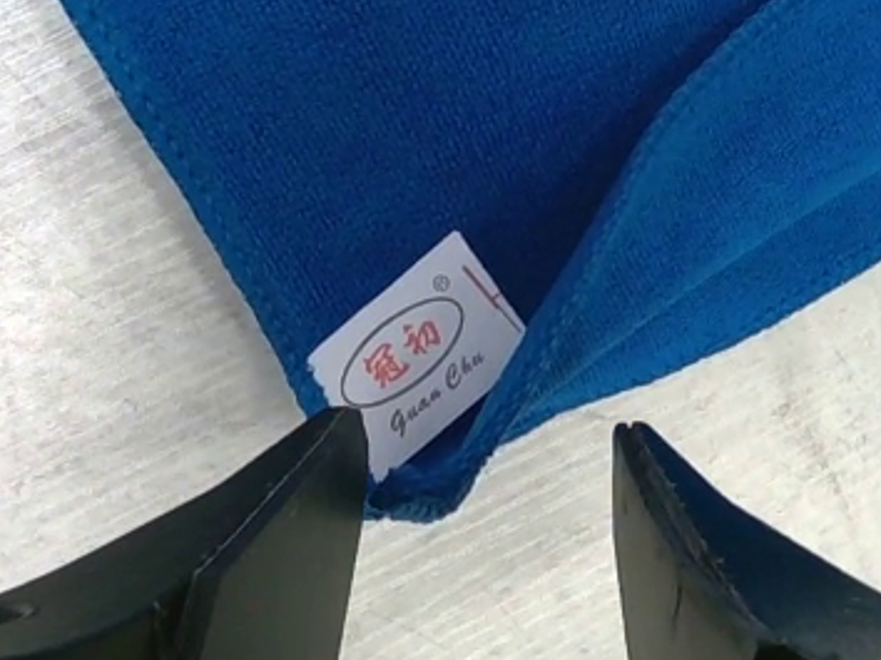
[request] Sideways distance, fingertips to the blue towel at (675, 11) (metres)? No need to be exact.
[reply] 0.03 metres to the right.
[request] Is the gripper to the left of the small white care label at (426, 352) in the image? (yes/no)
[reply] No.
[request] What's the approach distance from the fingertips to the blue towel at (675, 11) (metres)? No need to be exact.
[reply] Roughly 0.06 metres.
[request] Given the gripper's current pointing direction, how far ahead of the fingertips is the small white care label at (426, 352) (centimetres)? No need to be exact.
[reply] Roughly 2 centimetres.
